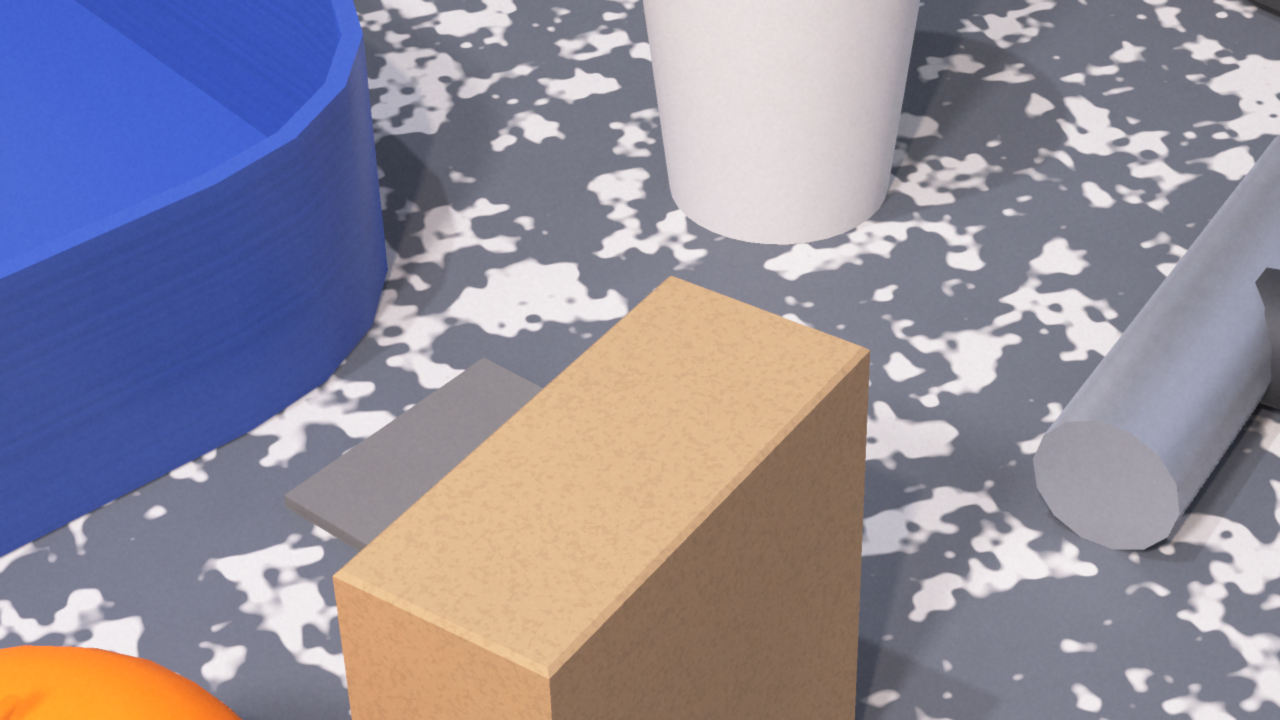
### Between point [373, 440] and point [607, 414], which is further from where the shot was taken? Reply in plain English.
Of the two, point [607, 414] and point [373, 440], the farther is point [373, 440].

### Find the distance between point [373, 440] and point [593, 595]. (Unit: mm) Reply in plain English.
The distance from point [373, 440] to point [593, 595] is 157 millimeters.

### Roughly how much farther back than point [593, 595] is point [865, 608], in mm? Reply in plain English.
Subtracting the depth of point [593, 595] from that of point [865, 608] gives 116 millimeters.

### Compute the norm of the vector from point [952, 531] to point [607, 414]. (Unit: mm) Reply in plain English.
The direct distance between point [952, 531] and point [607, 414] works out to 121 millimeters.

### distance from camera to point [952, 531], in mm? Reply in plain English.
Point [952, 531] sits 430 millimeters from the camera.

